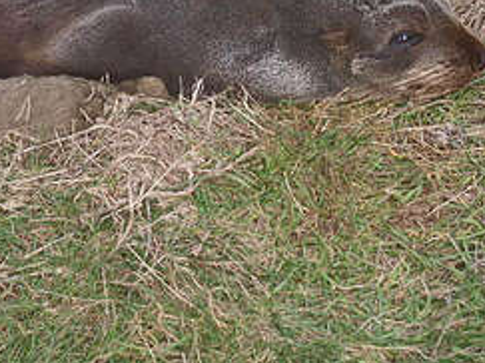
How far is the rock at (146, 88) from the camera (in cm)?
416.0
